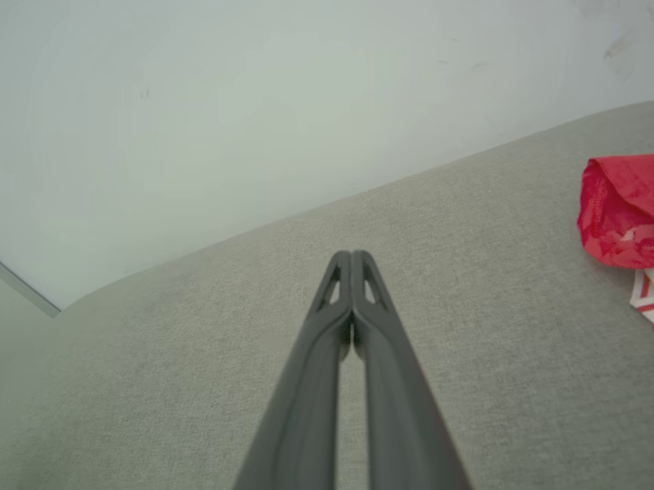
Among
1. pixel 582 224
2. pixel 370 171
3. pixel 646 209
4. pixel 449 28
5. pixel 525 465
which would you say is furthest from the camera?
pixel 370 171

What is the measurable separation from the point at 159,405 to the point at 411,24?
588 mm

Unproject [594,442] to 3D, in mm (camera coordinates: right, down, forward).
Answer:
(135, 100, 155)

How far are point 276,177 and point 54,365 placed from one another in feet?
1.498

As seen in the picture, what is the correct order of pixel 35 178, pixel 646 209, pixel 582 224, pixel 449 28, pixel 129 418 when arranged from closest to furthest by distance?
pixel 646 209, pixel 582 224, pixel 129 418, pixel 449 28, pixel 35 178

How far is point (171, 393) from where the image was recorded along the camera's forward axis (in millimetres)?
313

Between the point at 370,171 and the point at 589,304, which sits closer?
the point at 589,304

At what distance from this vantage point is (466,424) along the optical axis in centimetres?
18.6

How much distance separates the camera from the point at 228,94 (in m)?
0.592

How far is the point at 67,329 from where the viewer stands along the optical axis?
22.68 inches

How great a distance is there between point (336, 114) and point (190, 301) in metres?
0.387

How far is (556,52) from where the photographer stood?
477 millimetres

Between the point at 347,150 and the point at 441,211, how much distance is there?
12.48 inches

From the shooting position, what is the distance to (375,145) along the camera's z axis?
23.79 inches

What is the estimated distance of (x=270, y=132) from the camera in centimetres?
61.9

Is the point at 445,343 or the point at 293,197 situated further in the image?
the point at 293,197

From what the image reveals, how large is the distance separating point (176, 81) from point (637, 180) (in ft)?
2.154

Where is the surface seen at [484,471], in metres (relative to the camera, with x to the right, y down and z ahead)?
(0.083, 0.119, 0.167)

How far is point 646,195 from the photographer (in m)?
0.199

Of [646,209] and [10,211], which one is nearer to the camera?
[646,209]

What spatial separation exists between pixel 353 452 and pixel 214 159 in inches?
23.58

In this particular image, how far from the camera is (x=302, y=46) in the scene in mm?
531

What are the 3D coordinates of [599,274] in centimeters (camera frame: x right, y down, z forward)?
(18.8, 2.1, 21.5)
